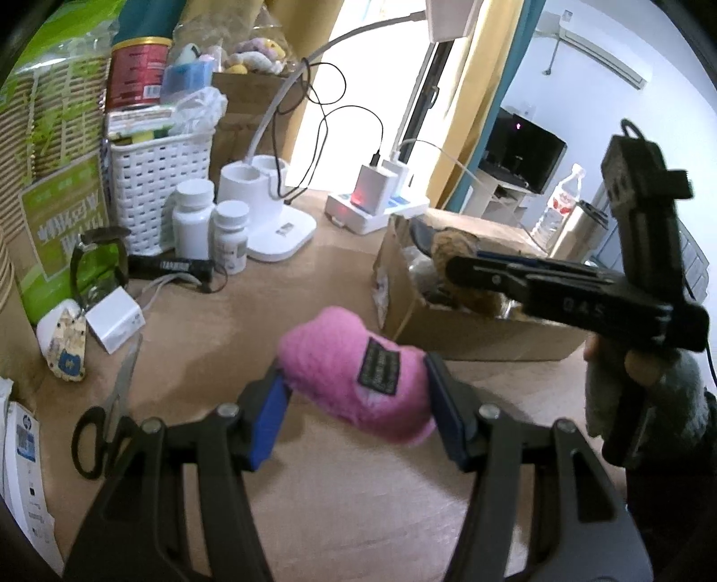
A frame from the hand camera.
Give the depth of the pink plush relative to the camera. Answer in a sentence.

Measured from the camera, the pink plush is 3.7 inches away.

What's the camera's distance to the spot at [359, 348]? Answer in a sentence.

The spot at [359, 348] lies at roughly 4.2 inches from the camera.

Looking at this photo, what's the depth of the spot at [162, 294]? Answer in a sentence.

The depth of the spot at [162, 294] is 7.5 inches.

